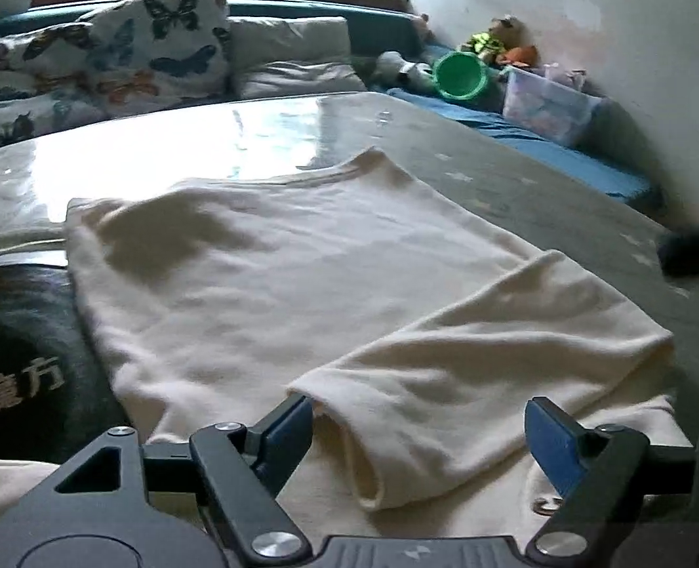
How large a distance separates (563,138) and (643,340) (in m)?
1.857

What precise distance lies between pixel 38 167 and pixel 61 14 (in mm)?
1512

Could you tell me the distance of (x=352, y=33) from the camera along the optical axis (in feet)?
7.003

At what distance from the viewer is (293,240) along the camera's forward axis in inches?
12.08

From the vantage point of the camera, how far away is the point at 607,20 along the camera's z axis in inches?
67.80

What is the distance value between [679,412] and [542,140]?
182.5cm

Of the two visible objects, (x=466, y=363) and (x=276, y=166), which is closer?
(x=466, y=363)

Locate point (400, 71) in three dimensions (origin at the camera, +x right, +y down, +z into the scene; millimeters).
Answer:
(216, -1001, 2146)

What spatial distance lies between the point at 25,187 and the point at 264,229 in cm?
22.0

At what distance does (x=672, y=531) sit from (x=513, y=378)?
179mm

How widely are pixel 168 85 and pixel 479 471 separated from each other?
1750 mm

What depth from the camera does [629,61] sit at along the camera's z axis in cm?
171.1

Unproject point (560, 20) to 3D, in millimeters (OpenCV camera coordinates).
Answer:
(952, -1259, 1901)

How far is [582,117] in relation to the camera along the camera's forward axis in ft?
5.723

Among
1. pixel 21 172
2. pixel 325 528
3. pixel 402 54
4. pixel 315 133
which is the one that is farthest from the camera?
pixel 402 54

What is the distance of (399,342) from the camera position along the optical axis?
227 mm

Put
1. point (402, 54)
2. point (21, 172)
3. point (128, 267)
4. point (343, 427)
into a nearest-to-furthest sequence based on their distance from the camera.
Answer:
1. point (343, 427)
2. point (128, 267)
3. point (21, 172)
4. point (402, 54)

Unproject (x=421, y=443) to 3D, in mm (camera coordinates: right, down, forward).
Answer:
(27, 62, 183)

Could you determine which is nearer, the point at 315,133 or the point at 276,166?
the point at 276,166

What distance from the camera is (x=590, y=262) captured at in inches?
14.19

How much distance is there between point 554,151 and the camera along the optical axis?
173.3cm

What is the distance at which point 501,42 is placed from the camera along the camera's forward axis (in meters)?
2.127

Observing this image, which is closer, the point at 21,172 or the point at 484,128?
the point at 21,172
